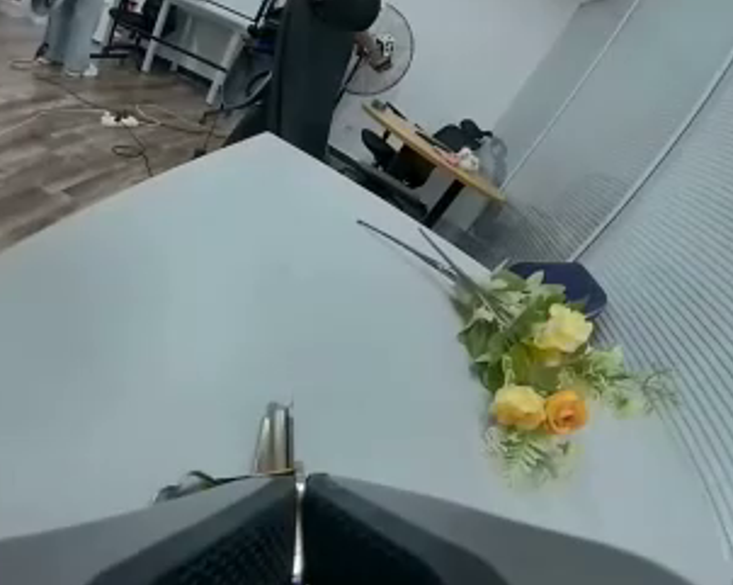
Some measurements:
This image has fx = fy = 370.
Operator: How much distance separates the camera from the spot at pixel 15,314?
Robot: 138 millimetres
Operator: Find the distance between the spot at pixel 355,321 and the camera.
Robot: 311 millimetres
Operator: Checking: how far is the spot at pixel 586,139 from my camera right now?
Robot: 1667 millimetres
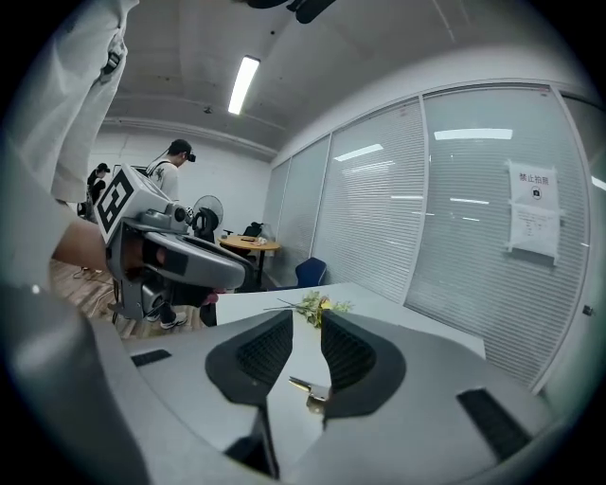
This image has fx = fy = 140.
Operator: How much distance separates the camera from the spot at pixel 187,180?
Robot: 2620 millimetres
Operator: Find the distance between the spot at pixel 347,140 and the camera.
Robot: 1359 millimetres
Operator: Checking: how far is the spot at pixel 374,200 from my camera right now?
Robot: 1069 millimetres
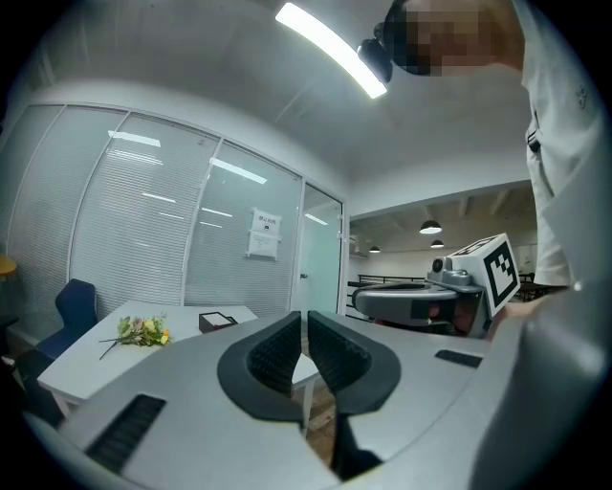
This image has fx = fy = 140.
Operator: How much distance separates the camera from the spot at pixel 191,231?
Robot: 1021 millimetres
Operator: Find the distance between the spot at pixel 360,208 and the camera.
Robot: 2295 millimetres
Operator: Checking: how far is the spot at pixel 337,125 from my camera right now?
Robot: 2007 millimetres
